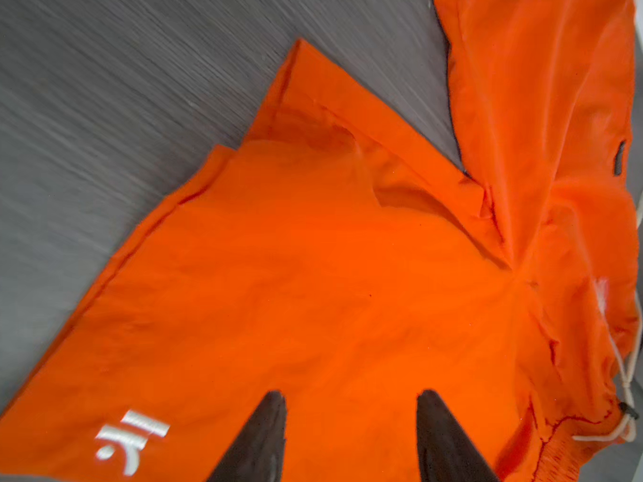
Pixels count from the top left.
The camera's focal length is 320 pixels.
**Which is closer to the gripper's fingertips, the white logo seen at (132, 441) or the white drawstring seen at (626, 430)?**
The white logo.

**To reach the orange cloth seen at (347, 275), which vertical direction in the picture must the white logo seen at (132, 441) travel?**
Up.

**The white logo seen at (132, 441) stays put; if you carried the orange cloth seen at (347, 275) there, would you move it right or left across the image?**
Left.

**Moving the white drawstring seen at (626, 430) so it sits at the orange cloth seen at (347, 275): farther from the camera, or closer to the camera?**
Closer.

